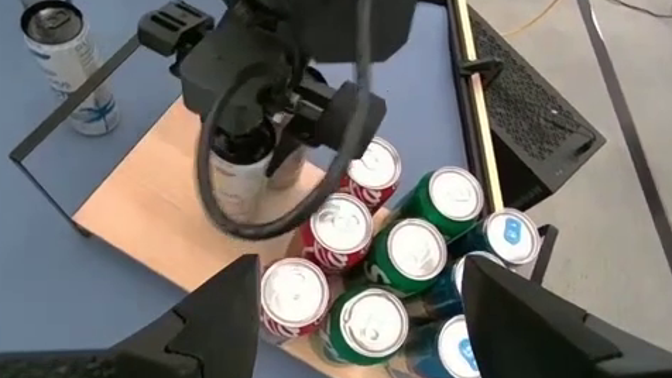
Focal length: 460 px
Is the distance from the camera to point (340, 333) greater than the distance to point (316, 336)? Return a boolean.
Answer:
False
Give me the depth of point (220, 54). Give it in millimeters.
Answer:
260 millimetres
From the viewpoint of this shot, is point (325, 261) under 500 millimetres away? Return a boolean.
Answer:
True
Judging from the image, how far is point (220, 54) from point (356, 363)? Give it in millimeters.
Answer:
252 millimetres
Determine whether point (246, 370) is positioned at a distance of less than 100 millimetres from the camera. Return a boolean.
Answer:
True
Is point (356, 363) more in the foreground than point (178, 285)? Return a boolean.
Answer:
True
Give the 3D distance separating point (246, 370) and point (325, 261). Give it in millimeters.
Answer:
300 millimetres
